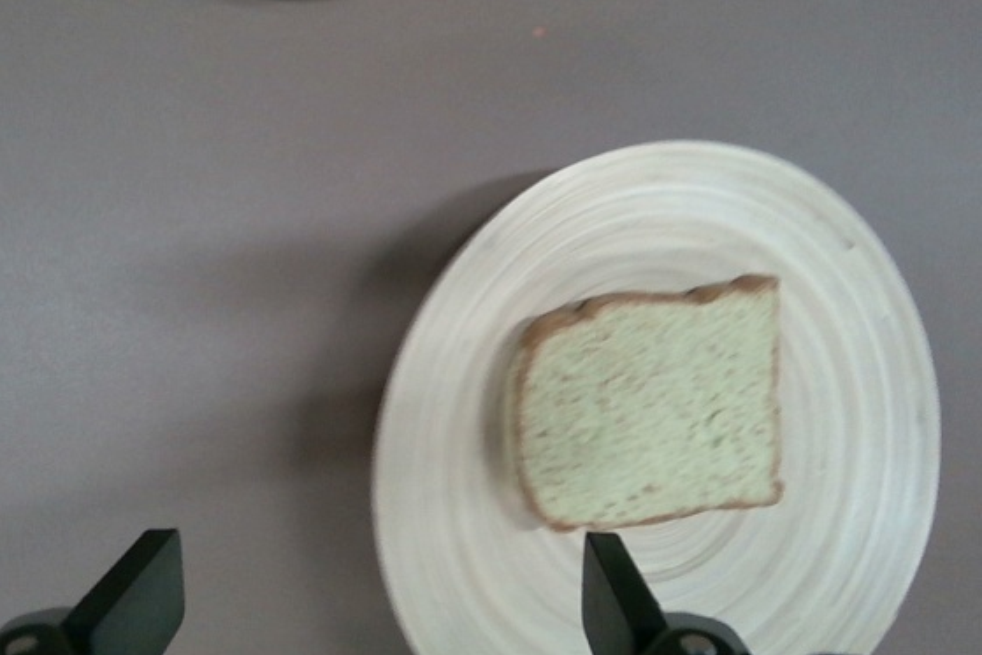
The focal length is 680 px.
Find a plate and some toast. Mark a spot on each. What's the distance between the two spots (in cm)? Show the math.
Plate: at (842, 273), depth ~ 34.8 cm
Toast: at (654, 404), depth ~ 32.4 cm
Difference in the image plane ~ 12.4 cm
Depth difference = 34.8 - 32.4 = 2.4 cm
Total distance = sqrt(difference in the image plane**2 + depth difference**2) = sqrt(12.4**2 + 2.4**2) = 12.6 cm
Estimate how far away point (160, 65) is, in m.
0.290
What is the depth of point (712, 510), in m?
0.360
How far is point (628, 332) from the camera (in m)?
0.318
